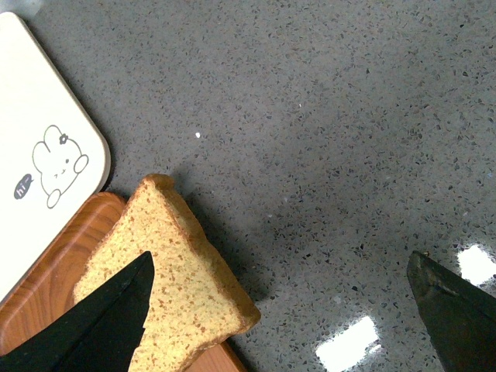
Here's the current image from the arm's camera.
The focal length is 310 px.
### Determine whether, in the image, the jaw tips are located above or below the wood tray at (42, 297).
above

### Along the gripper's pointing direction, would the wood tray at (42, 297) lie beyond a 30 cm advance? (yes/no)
no

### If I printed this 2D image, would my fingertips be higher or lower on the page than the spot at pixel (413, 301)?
higher

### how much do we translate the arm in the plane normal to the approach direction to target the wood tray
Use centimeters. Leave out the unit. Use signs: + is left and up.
[20.0, -16.0]

